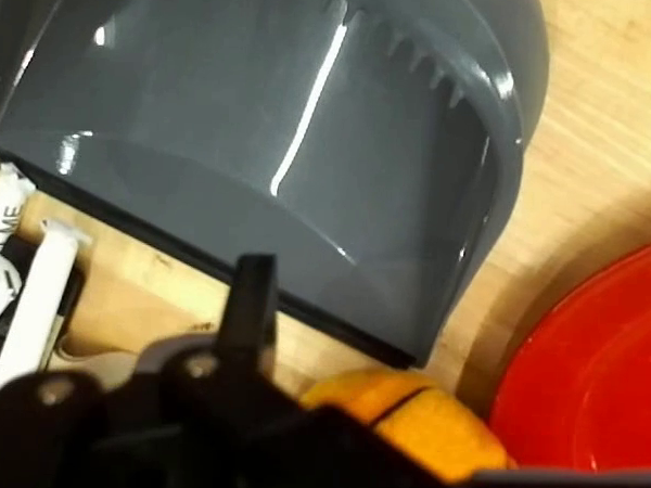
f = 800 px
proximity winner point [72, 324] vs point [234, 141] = Point [234, 141]
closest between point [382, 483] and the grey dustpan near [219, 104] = Point [382, 483]
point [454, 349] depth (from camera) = 0.383 metres
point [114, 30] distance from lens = 0.339 metres
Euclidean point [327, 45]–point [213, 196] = 0.092 metres
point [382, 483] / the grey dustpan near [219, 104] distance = 0.277 metres
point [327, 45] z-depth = 0.322 metres
